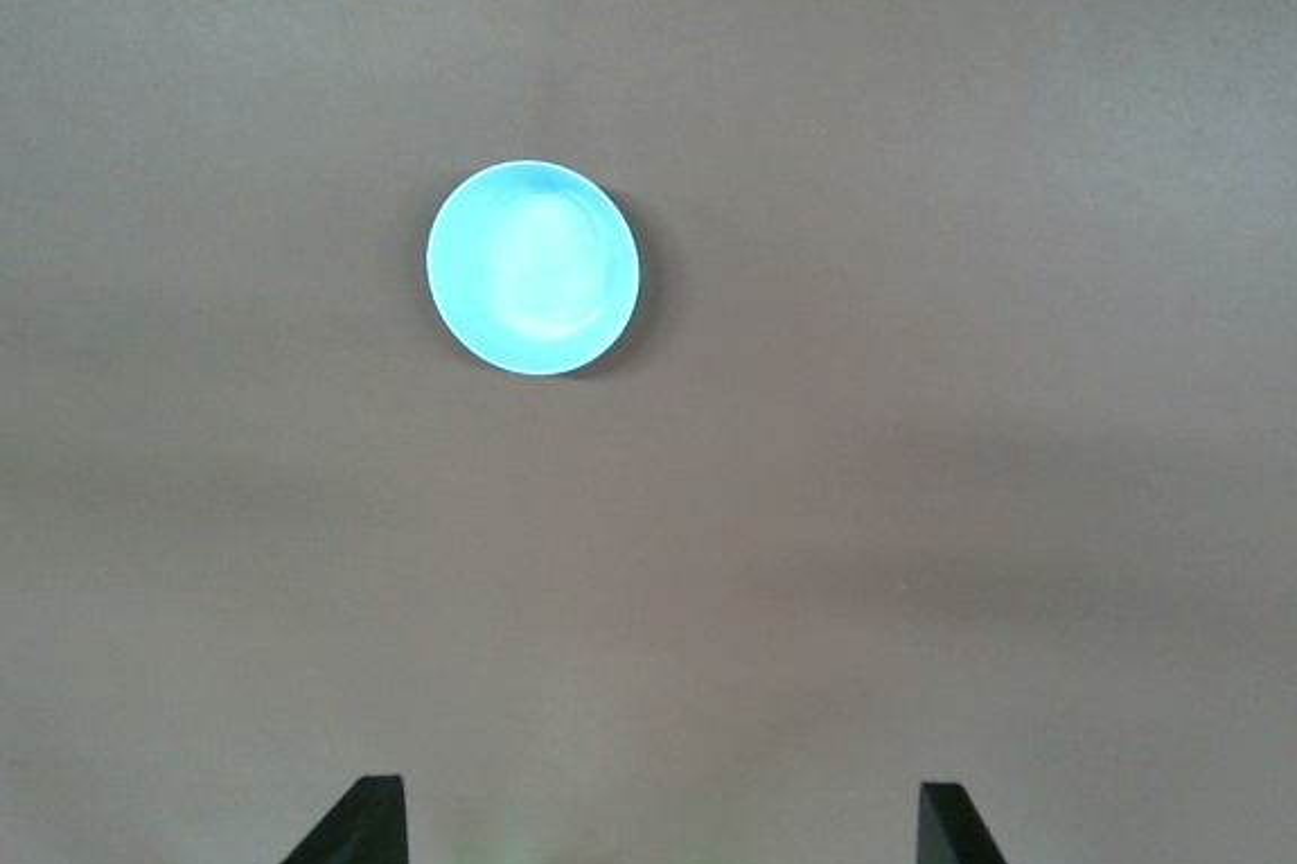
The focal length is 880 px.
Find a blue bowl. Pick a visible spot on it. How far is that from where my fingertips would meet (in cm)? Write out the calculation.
Where the fingertips would meet: pixel (670, 801), depth ~ 16.4 cm
Blue bowl: pixel (535, 267), depth ~ 53.7 cm
Forward = object depth - fingertip depth = 53.7 - 16.4 = 37.3 cm
Right of the fingertips ~ -10.7 cm
Down from the fingertips ~ -19.3 cm
Distance = sqrt(forward**2 + right**2 + down**2) = sqrt(37.3**2 + (-10.7)**2 + (-19.3)**2) = 43.3 cm
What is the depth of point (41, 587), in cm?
59.6
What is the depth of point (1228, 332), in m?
0.57
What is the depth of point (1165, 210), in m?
0.54
